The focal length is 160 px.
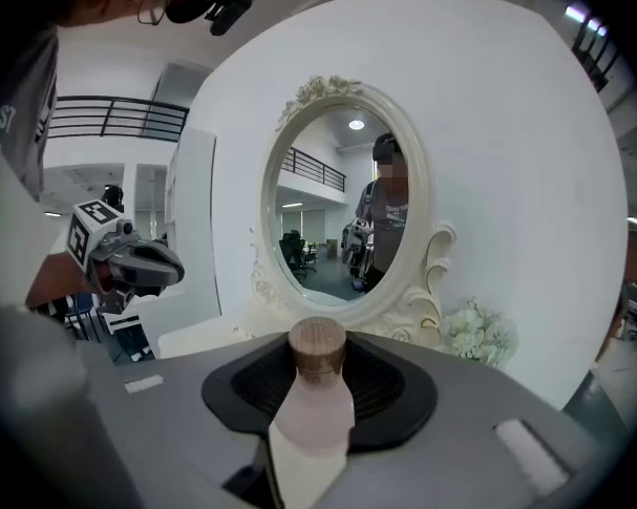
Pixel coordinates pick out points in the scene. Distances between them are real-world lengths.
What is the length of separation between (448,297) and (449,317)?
0.038 m

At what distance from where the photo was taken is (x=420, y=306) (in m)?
0.272

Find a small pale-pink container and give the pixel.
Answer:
(315, 396)

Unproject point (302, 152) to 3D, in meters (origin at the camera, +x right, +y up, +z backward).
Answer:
(-0.049, 0.310, -0.429)

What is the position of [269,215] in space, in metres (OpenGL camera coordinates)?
(-0.177, 0.138, -0.543)

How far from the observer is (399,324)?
298mm

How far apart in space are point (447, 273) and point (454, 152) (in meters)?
0.224

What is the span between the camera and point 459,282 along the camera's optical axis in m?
0.228

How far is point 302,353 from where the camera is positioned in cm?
7.7

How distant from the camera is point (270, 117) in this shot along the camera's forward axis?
18.76 inches

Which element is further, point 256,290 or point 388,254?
point 256,290

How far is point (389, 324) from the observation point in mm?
314

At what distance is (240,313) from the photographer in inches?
22.63

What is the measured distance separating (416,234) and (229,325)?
29.60 inches

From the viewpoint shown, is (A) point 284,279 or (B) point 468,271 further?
(A) point 284,279

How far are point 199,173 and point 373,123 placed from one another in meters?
1.168

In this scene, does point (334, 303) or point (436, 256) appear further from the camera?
point (334, 303)

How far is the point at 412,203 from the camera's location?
0.258 meters
